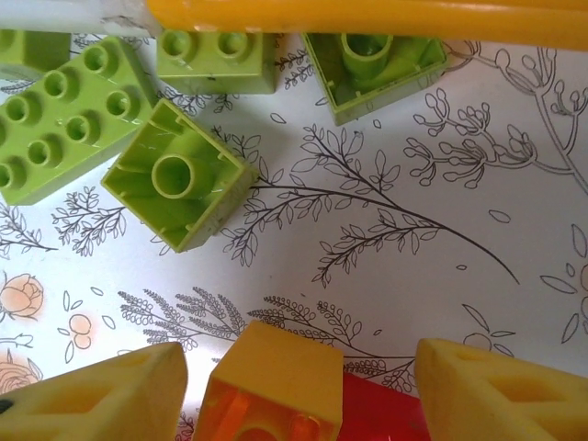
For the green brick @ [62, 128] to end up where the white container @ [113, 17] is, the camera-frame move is 1.2 in to the right, 0.8 in up and 1.1 in back.
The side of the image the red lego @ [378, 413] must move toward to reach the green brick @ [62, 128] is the left.
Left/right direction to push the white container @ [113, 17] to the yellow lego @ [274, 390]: right.
